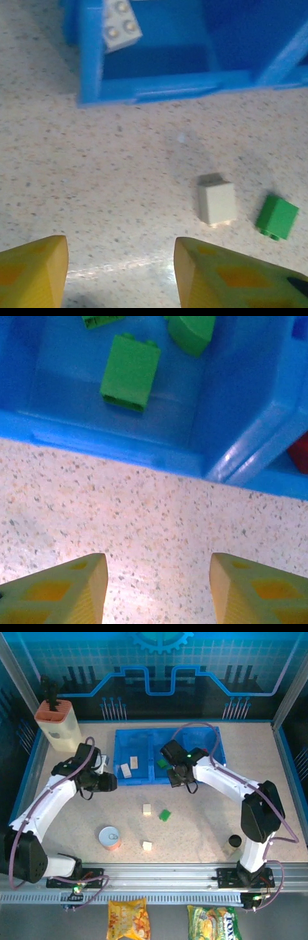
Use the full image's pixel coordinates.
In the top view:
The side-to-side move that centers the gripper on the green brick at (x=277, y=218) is 17 centimeters to the right.
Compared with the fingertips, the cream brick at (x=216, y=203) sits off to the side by 9 centimeters to the right.
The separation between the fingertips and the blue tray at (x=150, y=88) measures 13 centimeters.
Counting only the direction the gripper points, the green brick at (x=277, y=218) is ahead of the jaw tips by 14 centimeters.
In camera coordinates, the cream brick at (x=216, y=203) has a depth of 25 centimeters.
